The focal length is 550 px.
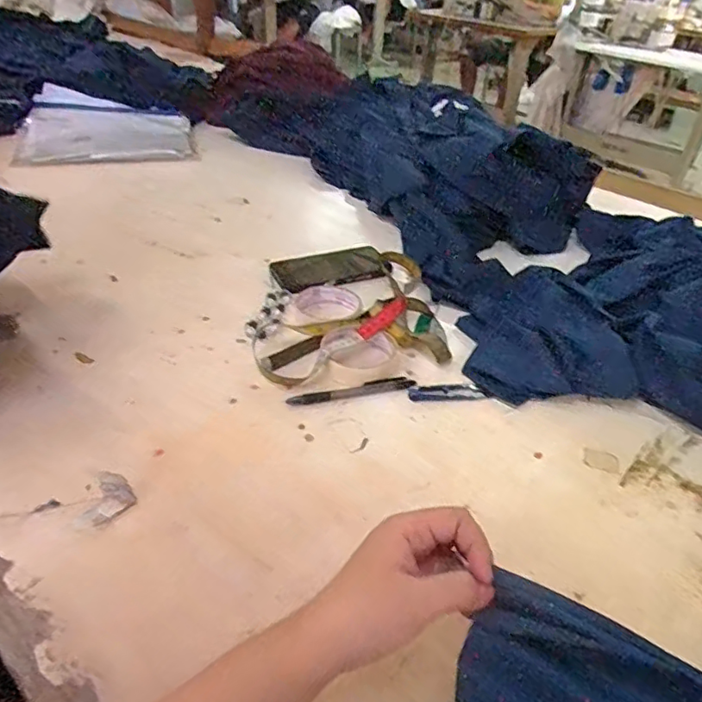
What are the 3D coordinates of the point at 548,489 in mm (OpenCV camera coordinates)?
(178, 125, 490)

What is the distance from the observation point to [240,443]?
1.706ft

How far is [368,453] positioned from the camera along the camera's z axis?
51.7 centimetres

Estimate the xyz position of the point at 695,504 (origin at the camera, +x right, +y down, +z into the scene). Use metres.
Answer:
(0.308, 0.137, 0.477)

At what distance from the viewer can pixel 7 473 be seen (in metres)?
0.48

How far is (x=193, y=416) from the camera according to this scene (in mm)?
540

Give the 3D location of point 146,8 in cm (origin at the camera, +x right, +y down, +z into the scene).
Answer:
(-79.3, -133.3, 221.7)

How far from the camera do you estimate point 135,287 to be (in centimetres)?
73.9

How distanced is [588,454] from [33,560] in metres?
0.48

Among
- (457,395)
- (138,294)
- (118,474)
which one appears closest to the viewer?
(118,474)

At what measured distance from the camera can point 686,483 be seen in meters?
0.50

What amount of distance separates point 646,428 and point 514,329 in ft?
0.56

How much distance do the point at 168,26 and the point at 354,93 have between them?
1.50m

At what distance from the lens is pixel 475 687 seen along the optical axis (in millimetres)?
293

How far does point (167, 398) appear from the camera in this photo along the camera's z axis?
55.6cm

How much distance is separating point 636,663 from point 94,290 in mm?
688

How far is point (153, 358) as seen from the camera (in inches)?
23.85

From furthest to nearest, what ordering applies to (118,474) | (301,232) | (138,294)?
(301,232) → (138,294) → (118,474)

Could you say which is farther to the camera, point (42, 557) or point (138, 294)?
point (138, 294)

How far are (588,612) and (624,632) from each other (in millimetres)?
20

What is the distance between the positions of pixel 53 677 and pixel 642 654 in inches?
13.93

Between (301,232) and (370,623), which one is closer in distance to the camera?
(370,623)

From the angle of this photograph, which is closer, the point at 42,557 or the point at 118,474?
the point at 42,557
